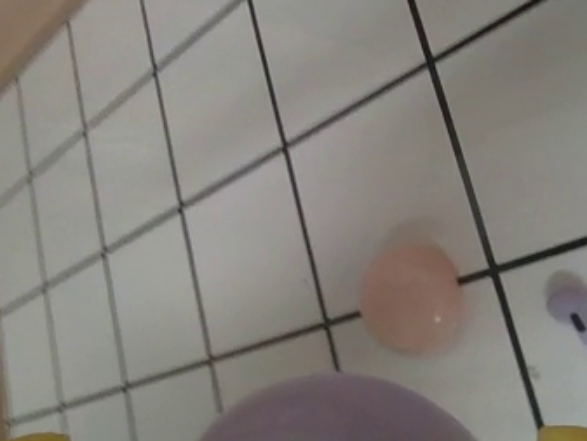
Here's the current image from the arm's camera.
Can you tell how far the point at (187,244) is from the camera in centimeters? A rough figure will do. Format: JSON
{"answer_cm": 44}
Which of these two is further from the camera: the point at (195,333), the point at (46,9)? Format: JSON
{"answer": "point at (46,9)"}
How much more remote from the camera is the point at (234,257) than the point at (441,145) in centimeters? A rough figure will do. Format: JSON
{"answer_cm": 10}
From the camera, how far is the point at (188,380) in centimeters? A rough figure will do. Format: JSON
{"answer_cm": 44}
